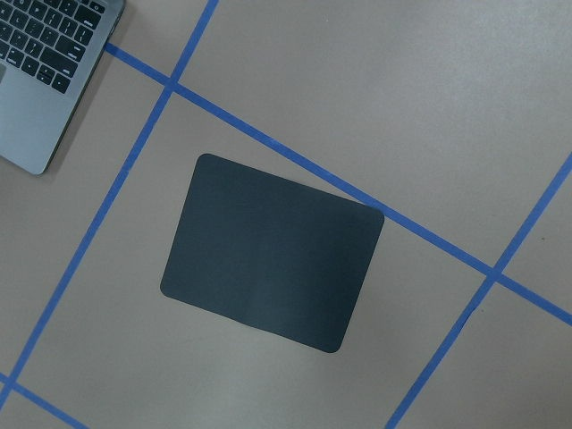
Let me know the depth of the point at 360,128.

16.8 in.

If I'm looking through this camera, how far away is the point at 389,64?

16.5 in.

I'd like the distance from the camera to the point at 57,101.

17.4 in.

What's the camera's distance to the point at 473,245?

16.8 in.

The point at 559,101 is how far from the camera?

16.1 in.

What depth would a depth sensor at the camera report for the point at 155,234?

17.9 in.

